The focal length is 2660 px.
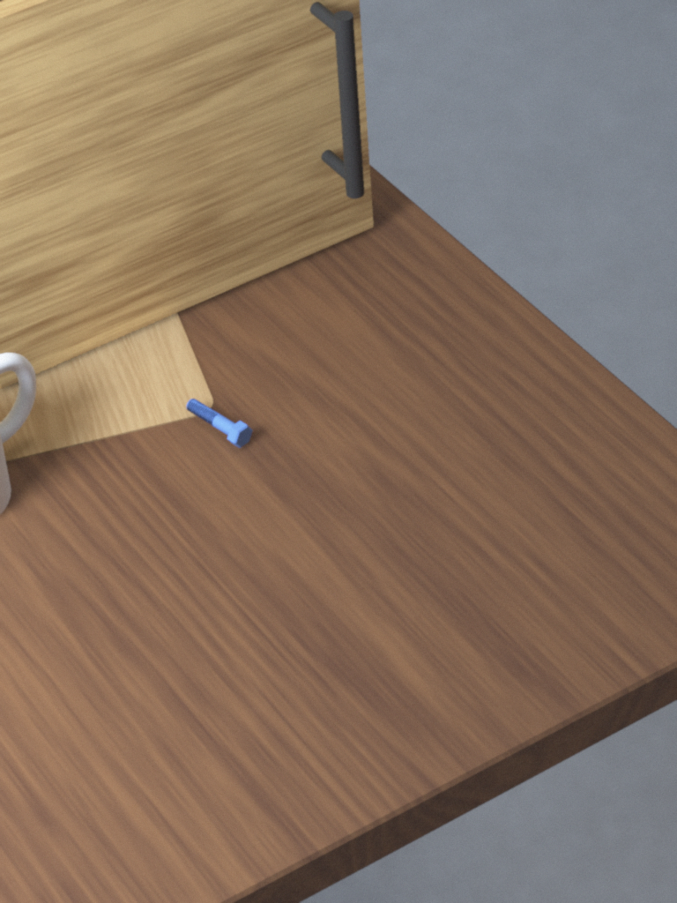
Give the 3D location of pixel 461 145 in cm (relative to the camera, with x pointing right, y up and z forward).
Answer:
(14.9, 37.0, 321.7)

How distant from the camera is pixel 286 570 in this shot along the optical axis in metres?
1.413

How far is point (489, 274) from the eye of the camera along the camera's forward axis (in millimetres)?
1592

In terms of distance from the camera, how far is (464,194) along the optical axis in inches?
123.69

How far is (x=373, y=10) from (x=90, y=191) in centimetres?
201.9

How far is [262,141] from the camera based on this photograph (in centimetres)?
153.9

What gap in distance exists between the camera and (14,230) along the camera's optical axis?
1474 mm

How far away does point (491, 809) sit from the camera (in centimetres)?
243.3

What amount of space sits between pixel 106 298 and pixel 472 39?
192.5 centimetres

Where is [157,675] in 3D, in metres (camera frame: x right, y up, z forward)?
(-0.093, -0.115, 1.361)

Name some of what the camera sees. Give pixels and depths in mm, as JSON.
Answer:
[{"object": "bolt", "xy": [222, 423], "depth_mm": 1489}]

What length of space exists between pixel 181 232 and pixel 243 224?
0.043 m

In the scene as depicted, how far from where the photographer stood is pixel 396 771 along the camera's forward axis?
4.275 ft

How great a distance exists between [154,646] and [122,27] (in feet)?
1.103

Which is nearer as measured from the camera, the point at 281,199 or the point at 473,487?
the point at 473,487

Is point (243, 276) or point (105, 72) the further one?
point (243, 276)

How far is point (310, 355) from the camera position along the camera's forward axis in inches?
60.84
